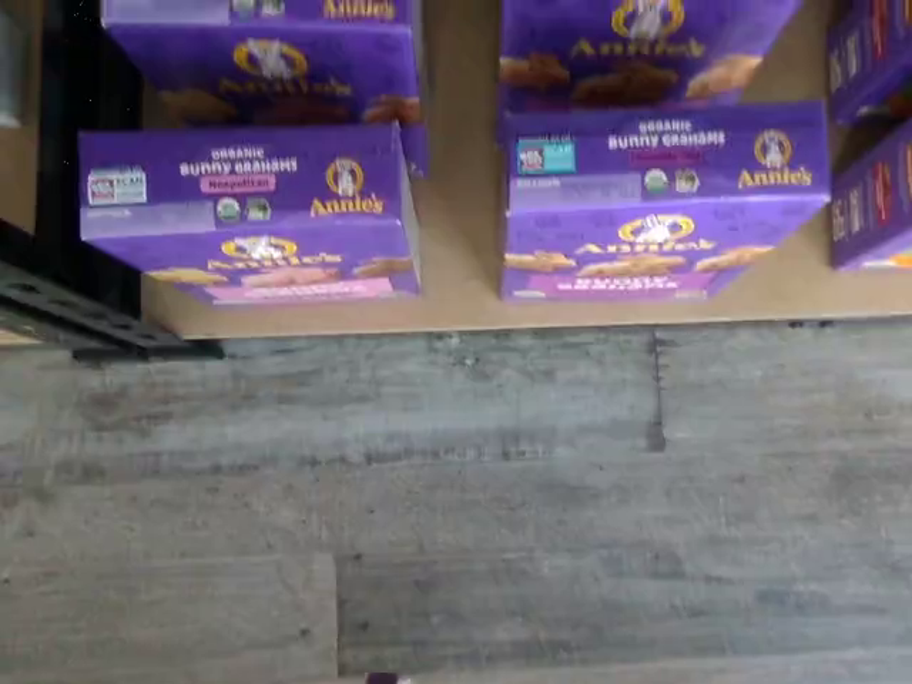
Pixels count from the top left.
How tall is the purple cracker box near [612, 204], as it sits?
20.1cm.

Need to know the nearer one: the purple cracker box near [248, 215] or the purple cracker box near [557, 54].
The purple cracker box near [248, 215].

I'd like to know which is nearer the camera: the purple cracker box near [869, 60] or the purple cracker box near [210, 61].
The purple cracker box near [210, 61].

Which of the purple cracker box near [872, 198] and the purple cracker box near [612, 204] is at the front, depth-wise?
The purple cracker box near [612, 204].

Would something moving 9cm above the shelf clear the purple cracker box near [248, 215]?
No.

